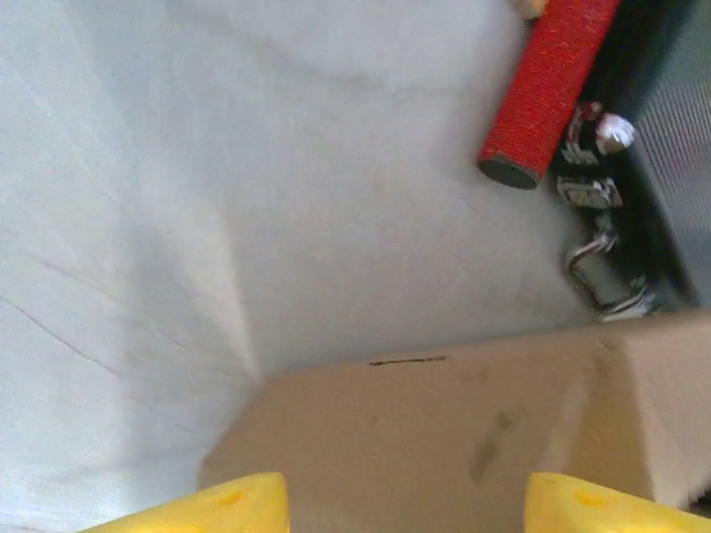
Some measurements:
Would a rule saying the gripper must be to the left of the metal handle at [606, 238], in the camera's view, be satisfied? yes
If this photo were rotated 180 degrees, would the metal handle at [606, 238] end up right of centre? no
